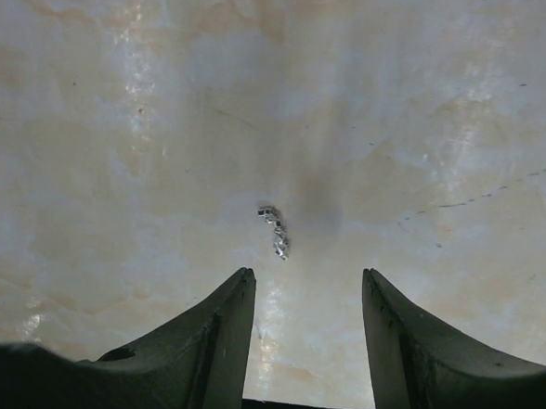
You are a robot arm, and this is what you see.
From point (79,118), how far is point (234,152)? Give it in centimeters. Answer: 6 centimeters
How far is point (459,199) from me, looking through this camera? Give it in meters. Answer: 0.16 meters
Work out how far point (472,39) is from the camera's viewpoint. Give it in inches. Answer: 5 inches
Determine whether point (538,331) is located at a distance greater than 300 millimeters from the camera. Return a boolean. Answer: False
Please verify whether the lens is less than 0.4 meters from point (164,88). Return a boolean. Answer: True
